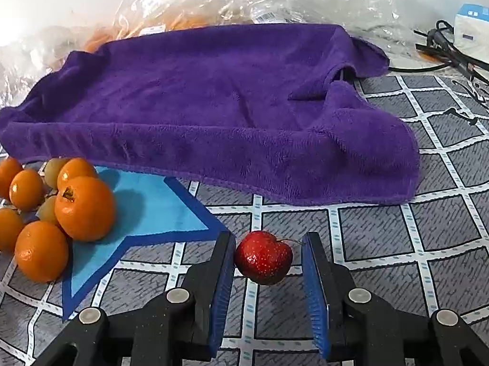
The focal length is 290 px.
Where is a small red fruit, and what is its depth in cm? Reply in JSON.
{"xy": [261, 257], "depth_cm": 10.8}
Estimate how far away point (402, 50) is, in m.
0.306
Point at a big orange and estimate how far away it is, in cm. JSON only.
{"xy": [84, 208], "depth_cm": 14.3}
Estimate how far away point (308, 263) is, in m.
0.099
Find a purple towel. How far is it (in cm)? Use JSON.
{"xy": [242, 107], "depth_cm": 23.0}
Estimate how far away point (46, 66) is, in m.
0.333
